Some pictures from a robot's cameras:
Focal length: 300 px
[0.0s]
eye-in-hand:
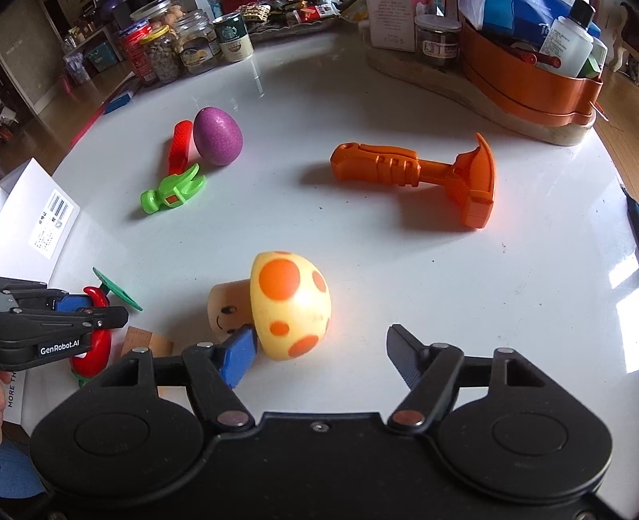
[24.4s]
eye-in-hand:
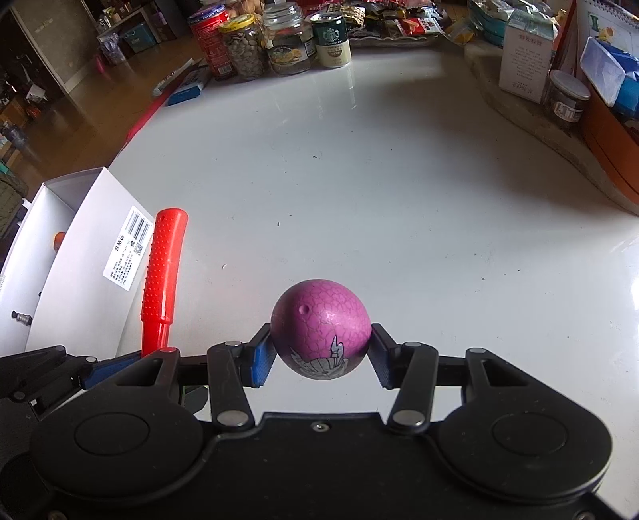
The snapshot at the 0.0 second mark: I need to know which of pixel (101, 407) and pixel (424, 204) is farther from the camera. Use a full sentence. Of pixel (101, 407) and pixel (424, 204), the one sitting further away is pixel (424, 204).
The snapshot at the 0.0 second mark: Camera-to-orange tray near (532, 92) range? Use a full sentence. Seen from the camera, the orange tray near (532, 92) lies at a depth of 7.7 inches.
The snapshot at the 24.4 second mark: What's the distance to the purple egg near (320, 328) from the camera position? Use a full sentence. The distance between the lens and the purple egg near (320, 328) is 4.1 inches.
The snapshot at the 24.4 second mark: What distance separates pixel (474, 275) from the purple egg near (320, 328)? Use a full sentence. The straight-line distance between pixel (474, 275) and the purple egg near (320, 328) is 7.4 inches.
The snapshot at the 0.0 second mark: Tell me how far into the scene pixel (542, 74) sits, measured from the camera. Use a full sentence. The distance between the lens and pixel (542, 74) is 6.8 inches.
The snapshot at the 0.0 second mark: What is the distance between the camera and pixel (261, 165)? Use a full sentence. Relative to the camera, pixel (261, 165) sits at a depth of 11.3 inches.
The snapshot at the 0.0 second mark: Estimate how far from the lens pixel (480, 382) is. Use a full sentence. The photo places pixel (480, 382) at a depth of 3.2 inches.
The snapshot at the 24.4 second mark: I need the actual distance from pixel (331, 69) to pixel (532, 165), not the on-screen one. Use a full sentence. The real-world distance between pixel (331, 69) and pixel (532, 165) is approximately 13.6 inches.
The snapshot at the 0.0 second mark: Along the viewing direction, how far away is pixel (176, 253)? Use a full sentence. Pixel (176, 253) sits 9.9 inches from the camera.
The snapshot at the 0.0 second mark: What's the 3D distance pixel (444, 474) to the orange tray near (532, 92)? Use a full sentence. As the crow flies, pixel (444, 474) to the orange tray near (532, 92) is 12.1 inches.
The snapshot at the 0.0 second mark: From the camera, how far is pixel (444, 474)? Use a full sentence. The camera depth at pixel (444, 474) is 1.6 inches.
